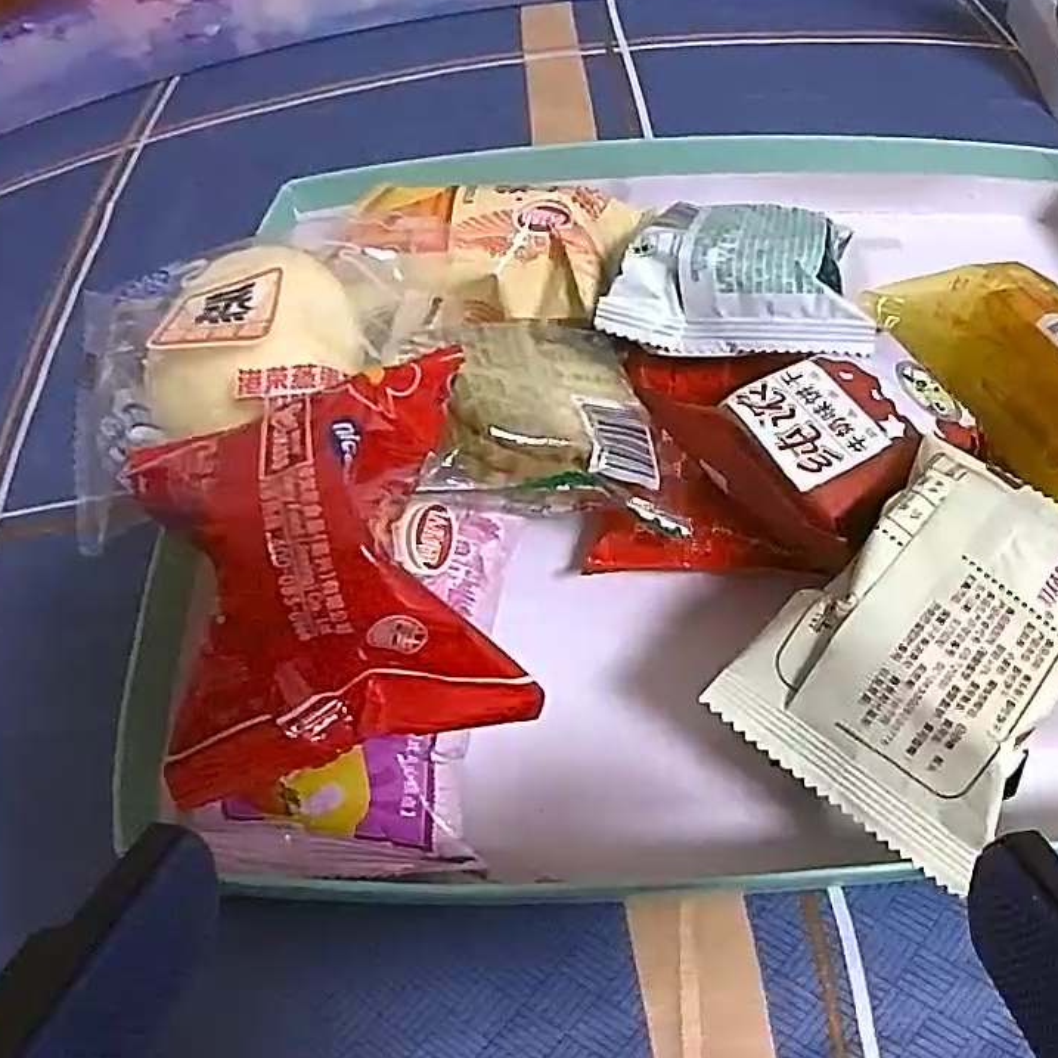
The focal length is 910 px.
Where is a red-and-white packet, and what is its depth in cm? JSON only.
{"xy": [328, 648], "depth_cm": 14.0}
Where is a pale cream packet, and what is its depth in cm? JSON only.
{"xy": [893, 688], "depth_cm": 16.4}
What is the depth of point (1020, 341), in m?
0.205
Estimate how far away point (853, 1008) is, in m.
0.173
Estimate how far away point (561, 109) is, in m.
0.349
